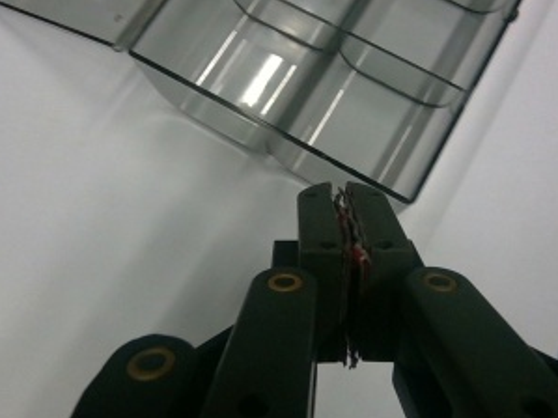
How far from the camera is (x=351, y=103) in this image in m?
0.19

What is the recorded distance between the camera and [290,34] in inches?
7.93

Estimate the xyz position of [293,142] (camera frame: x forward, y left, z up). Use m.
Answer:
(0.147, -0.006, 0.024)

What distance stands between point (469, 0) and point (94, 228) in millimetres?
216

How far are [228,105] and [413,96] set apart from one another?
92mm

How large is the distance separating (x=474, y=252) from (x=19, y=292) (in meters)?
0.21

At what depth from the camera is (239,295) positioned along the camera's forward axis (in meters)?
0.18

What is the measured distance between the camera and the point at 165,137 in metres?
0.20

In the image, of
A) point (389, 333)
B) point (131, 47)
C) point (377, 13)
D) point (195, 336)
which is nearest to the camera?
point (389, 333)

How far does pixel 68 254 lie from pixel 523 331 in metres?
0.21

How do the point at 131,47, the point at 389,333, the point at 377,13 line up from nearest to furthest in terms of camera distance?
the point at 389,333 → the point at 131,47 → the point at 377,13

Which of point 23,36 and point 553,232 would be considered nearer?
point 553,232

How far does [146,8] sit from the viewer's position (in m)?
0.16

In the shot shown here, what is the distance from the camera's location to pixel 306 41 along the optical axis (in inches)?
7.87

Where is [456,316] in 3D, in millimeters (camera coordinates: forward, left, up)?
(62, -28, -17)

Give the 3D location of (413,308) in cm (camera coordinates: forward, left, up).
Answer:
(6.7, -2.3, -1.7)

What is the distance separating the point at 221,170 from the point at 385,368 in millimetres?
115

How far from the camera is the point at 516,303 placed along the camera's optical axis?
172mm

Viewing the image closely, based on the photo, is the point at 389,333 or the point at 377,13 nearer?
the point at 389,333

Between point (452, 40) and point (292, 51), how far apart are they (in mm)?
81

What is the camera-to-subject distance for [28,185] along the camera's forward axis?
0.20 metres

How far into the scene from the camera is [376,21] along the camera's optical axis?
0.660 feet

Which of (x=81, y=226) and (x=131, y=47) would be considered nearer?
(x=131, y=47)
